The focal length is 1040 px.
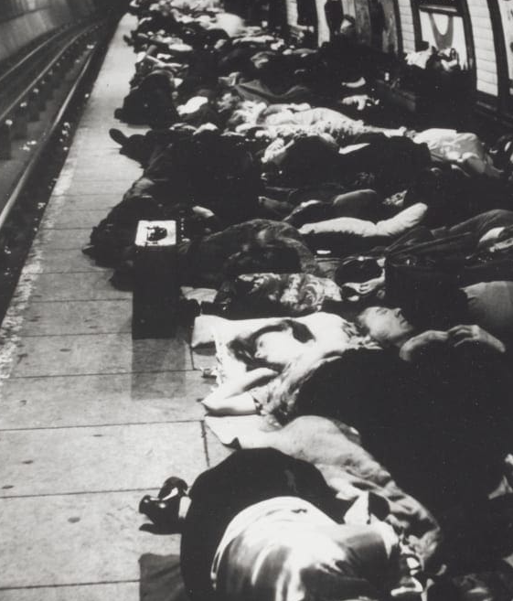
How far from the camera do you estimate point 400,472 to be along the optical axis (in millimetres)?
3868

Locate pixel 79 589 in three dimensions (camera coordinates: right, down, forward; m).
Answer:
(-0.60, 0.97, 3.55)

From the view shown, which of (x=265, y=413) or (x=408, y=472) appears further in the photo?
(x=265, y=413)

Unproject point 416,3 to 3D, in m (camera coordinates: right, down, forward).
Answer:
(1.89, -3.51, 12.14)

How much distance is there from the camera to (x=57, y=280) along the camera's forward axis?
286 inches

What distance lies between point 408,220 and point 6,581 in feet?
13.0

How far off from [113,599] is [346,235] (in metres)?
3.86

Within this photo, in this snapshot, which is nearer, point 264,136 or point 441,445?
point 441,445

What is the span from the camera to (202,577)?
10.7ft

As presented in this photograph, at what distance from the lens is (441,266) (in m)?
5.56

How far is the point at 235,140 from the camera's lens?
28.0ft

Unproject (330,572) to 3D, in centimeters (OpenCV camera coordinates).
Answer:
(20, 73, 283)

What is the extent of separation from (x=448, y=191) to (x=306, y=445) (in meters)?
3.23

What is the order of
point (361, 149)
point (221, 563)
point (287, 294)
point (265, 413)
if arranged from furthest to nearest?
point (361, 149), point (287, 294), point (265, 413), point (221, 563)

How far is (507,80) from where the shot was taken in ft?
31.1

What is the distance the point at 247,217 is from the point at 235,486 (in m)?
4.42

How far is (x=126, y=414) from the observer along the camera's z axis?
4989mm

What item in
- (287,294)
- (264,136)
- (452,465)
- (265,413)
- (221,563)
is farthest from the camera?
(264,136)

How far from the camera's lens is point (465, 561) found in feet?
11.5

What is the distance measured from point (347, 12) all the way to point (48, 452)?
13.3 m

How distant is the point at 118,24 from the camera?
133 ft

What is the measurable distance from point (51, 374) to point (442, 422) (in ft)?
8.06

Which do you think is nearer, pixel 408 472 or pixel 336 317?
pixel 408 472
